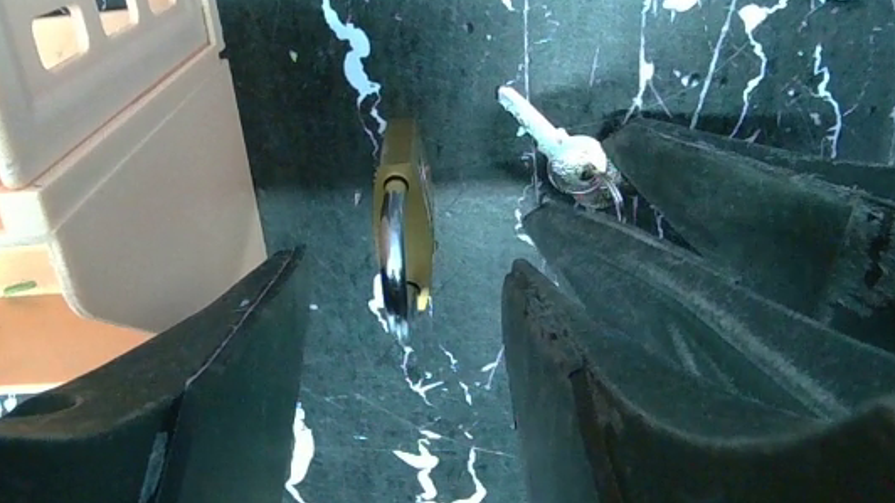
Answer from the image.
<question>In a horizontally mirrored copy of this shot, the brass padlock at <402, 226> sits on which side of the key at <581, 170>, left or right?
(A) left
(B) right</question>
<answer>B</answer>
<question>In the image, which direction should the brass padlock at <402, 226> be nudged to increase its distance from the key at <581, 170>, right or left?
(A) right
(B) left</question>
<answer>B</answer>
